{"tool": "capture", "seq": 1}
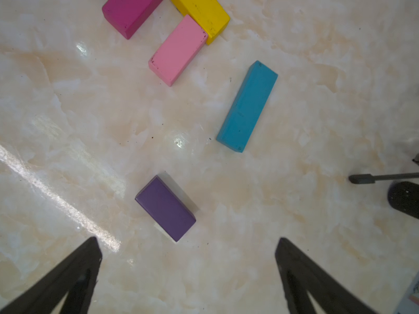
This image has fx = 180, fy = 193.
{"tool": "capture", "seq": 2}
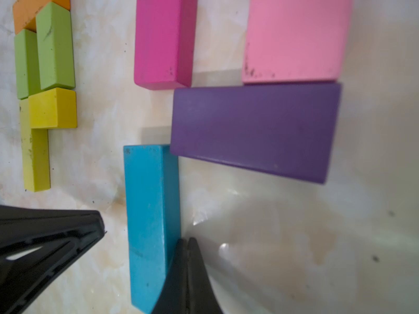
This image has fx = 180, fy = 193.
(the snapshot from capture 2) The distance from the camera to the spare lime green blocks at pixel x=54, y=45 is 5 inches.
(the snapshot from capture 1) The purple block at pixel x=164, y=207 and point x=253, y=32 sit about 8 inches from each other.
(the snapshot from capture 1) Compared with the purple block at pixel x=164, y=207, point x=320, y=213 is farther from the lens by 3 inches.
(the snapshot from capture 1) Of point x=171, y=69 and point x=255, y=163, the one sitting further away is point x=255, y=163.
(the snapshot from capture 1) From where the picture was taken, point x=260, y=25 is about 8 inches away.
